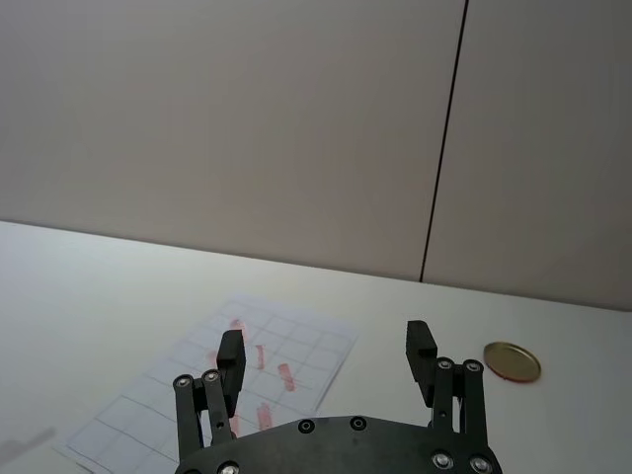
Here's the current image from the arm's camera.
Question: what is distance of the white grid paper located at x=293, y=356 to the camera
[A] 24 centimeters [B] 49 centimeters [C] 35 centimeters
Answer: [B] 49 centimeters

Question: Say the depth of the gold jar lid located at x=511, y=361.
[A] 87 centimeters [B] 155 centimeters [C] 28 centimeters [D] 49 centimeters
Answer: [D] 49 centimeters

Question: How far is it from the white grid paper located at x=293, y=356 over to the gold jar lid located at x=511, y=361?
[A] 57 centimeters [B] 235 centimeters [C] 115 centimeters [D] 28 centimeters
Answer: [D] 28 centimeters

